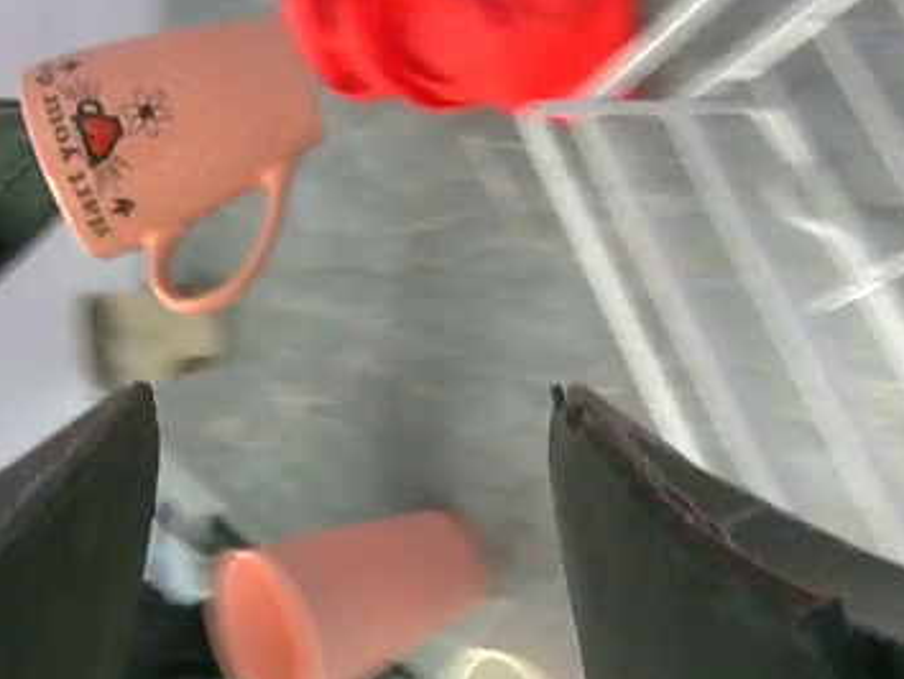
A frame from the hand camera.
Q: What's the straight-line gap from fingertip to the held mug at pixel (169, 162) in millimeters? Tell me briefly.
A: 182 millimetres from the fingertips.
